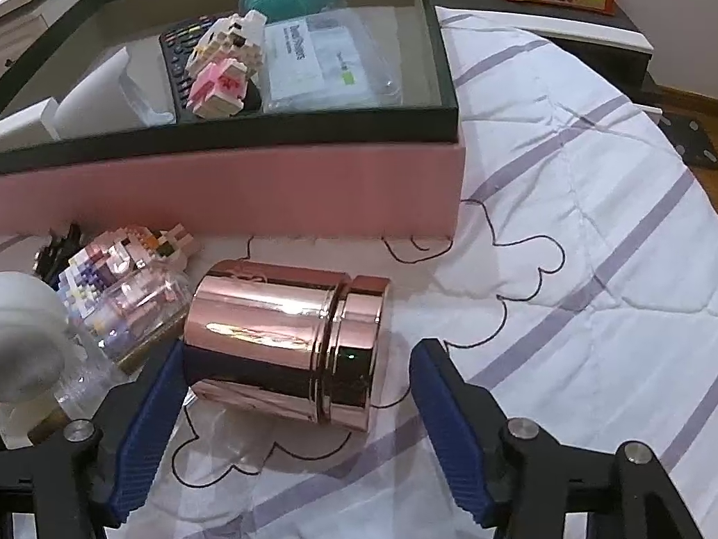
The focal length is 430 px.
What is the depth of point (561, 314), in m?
0.13
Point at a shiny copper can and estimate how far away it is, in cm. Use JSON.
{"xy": [276, 338], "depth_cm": 10.4}
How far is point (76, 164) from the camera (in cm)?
15.7
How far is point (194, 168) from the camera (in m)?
0.15
